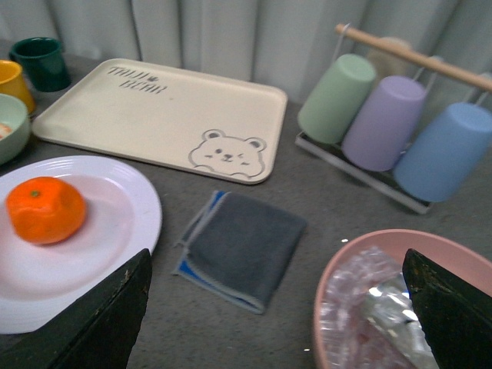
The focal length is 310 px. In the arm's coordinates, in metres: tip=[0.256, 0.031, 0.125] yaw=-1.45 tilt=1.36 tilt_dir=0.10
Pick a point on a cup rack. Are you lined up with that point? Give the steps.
Cup rack: pixel (381, 181)
Spot straight below the gripper: below the image
Error right in the image: about 0.217 m
Error up in the image: about 0.294 m
Image right, in the arm's axes = (cos(yaw), sin(yaw)) = (cos(-1.45), sin(-1.45)) = (0.121, -0.993)
Image up, in the arm's axes = (-sin(yaw), cos(yaw)) = (0.993, 0.121)
Move = error right * image right + error up * image up = 0.217 * (0.121, -0.993) + 0.294 * (0.993, 0.121) = (0.318, -0.180) m
Goal = tip + move = (0.256, 0.031) + (0.318, -0.180) = (0.574, -0.149) m
Distance to move = sqrt(0.318^2 + (-0.180)^2) = 0.365 m
Lined up (within 0.02 m)? 0.365 >= 0.02, so no
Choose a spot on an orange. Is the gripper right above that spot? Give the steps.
Orange: pixel (47, 207)
Spot straight below the gripper: below the image
Error right in the image: about -0.205 m
Error up in the image: about 0.164 m
Image right, in the arm's axes = (cos(yaw), sin(yaw)) = (cos(-1.45), sin(-1.45)) = (0.121, -0.993)
Image up, in the arm's axes = (-sin(yaw), cos(yaw)) = (0.993, 0.121)
Move = error right * image right + error up * image up = -0.205 * (0.121, -0.993) + 0.164 * (0.993, 0.121) = (0.138, 0.223) m
Goal = tip + move = (0.256, 0.031) + (0.138, 0.223) = (0.394, 0.254) m
Distance to move = sqrt(0.138^2 + 0.223^2) = 0.262 m
Lined up (within 0.02 m)? 0.262 >= 0.02, so no
